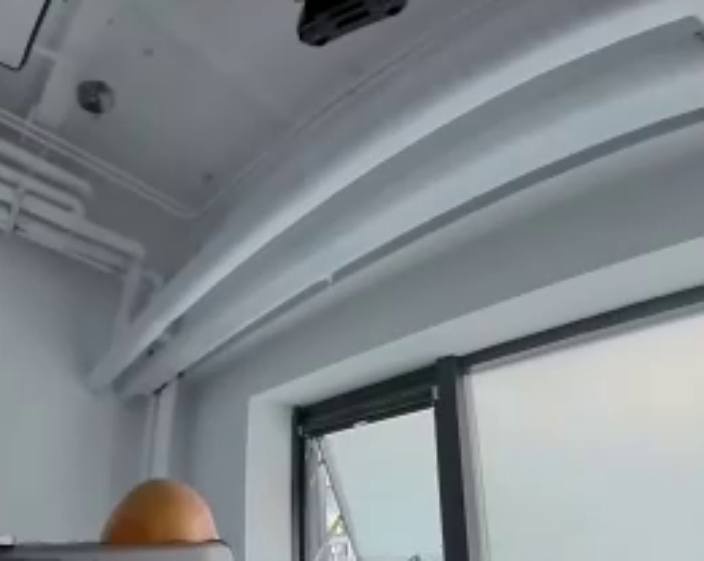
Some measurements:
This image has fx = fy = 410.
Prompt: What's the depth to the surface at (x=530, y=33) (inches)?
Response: Approx. 28.2 in.

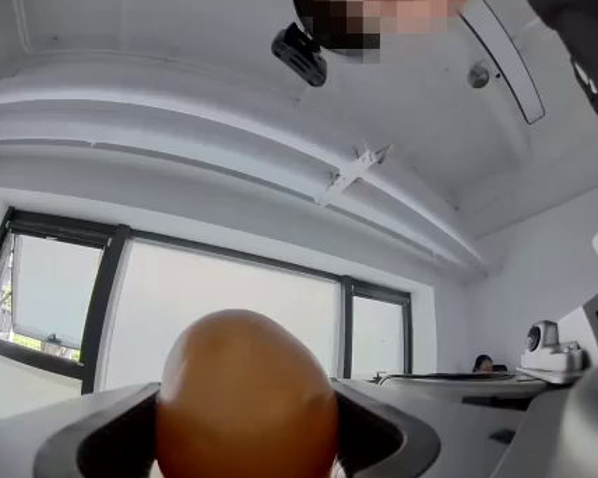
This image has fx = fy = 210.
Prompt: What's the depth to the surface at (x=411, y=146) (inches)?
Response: Approx. 48.4 in.

